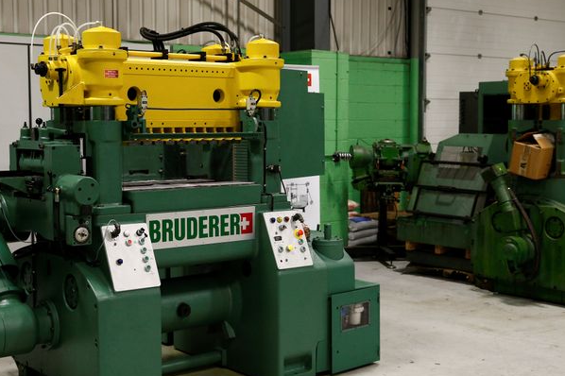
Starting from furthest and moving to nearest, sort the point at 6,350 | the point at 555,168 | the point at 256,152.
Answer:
the point at 555,168, the point at 256,152, the point at 6,350

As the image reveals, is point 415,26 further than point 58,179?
Yes

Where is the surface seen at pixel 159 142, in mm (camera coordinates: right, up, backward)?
(-734, 273, -4808)

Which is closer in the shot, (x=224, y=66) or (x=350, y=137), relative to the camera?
(x=224, y=66)

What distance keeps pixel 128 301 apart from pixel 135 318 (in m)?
0.10

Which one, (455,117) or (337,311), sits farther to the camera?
(455,117)

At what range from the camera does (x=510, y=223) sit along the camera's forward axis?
21.9 ft

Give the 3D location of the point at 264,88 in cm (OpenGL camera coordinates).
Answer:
(-11, 59, -474)

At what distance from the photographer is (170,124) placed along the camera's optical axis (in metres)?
4.52

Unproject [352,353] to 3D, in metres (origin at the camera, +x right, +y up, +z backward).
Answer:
(0.42, -0.99, -4.84)

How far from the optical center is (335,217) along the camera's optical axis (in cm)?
891

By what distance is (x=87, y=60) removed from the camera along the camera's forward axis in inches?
162

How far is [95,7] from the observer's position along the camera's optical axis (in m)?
7.71

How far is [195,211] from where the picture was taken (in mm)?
4400

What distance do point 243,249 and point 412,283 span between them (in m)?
3.21

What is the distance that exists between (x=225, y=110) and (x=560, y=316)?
322 cm

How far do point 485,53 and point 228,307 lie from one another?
23.0 feet

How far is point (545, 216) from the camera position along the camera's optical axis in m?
6.50

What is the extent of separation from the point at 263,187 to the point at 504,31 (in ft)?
23.3

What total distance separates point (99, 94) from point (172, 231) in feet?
2.68

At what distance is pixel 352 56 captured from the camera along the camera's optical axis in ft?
31.3

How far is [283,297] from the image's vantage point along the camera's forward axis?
14.9ft

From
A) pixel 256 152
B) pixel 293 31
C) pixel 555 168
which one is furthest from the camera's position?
pixel 293 31
